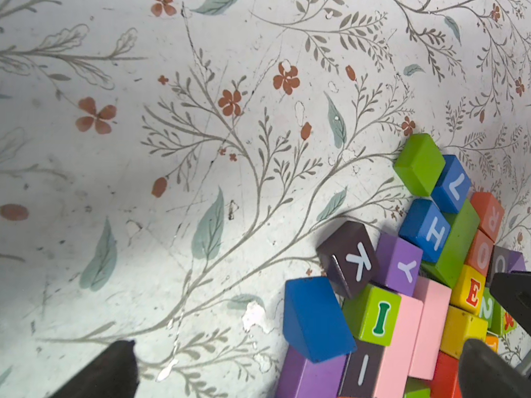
In a vertically flipped version of this photo, is the floral table cover near (145, 76) on the left or right?
Answer:
left
If the gripper needs to reach the green block near (418, 166), does it go right or left from the camera's viewpoint?
Answer:
right
